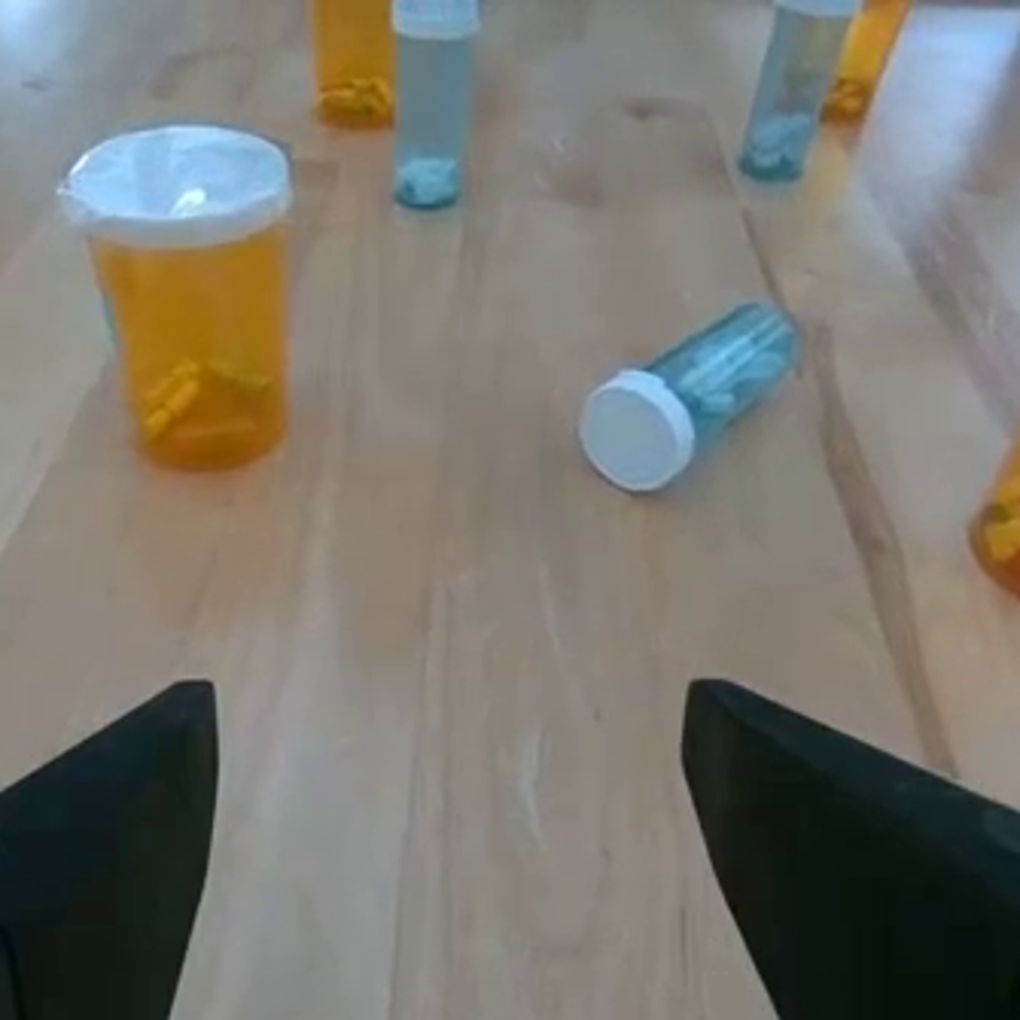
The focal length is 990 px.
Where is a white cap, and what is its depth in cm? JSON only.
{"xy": [181, 184], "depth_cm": 19.8}
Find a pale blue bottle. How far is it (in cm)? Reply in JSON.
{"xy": [808, 47], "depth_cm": 32.1}
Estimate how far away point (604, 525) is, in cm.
22.3
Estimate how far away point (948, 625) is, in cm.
20.2
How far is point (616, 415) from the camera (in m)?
0.223
